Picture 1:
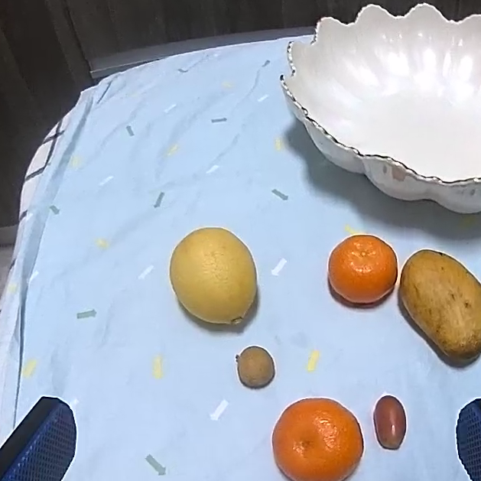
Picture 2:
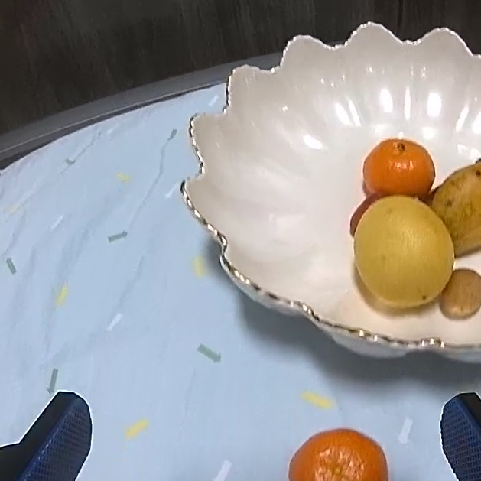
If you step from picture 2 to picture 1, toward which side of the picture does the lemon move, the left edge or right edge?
left edge
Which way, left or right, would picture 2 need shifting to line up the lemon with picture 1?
left
